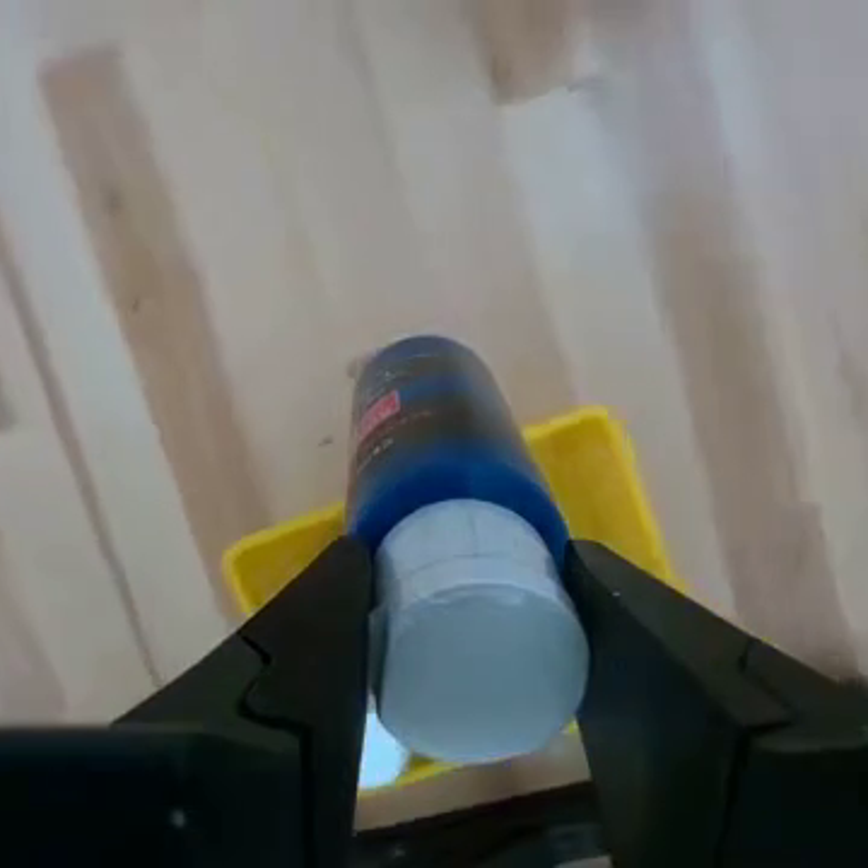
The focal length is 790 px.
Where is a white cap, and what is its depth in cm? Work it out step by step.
Location: (483, 676)
Opposite edges: (482, 502), (482, 760)
Apparent span = 760 − 502 = 258 px
Physical span ≈ 3.1 cm
Depth = focal length × physical span ÷ apparent span = 790 × 3.1 ÷ 258 = 9.5 cm
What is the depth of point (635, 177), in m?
0.313
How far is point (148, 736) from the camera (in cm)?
3.7
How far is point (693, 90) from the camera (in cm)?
30.6
